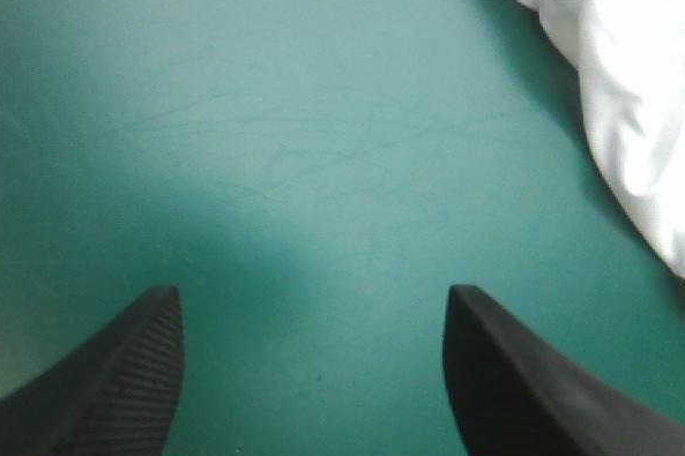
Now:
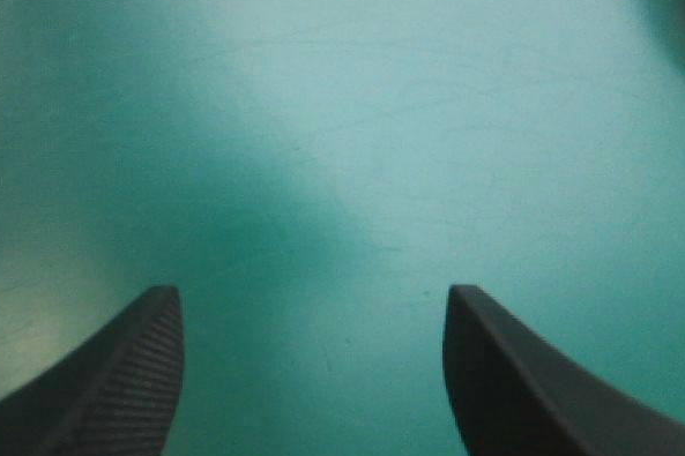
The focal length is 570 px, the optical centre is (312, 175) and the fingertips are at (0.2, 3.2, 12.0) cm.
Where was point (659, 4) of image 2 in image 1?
[518, 49]
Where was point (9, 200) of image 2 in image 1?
out of view
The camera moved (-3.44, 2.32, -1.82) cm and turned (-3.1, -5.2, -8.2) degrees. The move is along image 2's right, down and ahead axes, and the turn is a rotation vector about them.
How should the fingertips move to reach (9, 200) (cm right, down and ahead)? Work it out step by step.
Same point in image 1: out of view, so can't triangulate
Depth ≈ 23.5 cm
Right of the camera = (x − centre x) × depth / focal length = (9 − 312) × 23.5 / 570 = -12.5 cm
Down from the camera = (y − centre y) × depth / focal length = (200 − 175) × 23.5 / 570 = 1.0 cm
Offset = (right, down, depth) − fingertips = (-12.5, 1.0, 23.5) − (0.2, 3.2, 12.0) = (-12.7, -2.2, 11.5) cm
Between the fingers? no
